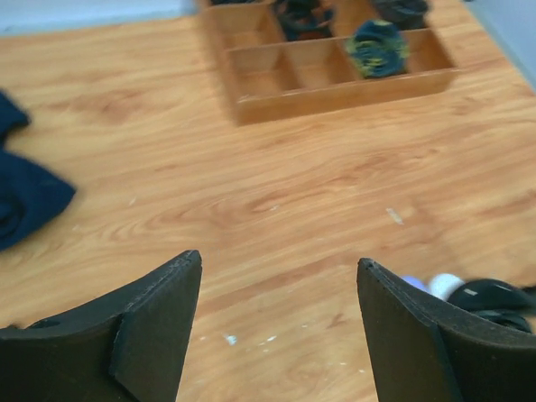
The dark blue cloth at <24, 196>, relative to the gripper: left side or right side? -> left
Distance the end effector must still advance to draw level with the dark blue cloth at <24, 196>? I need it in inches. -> 5.6
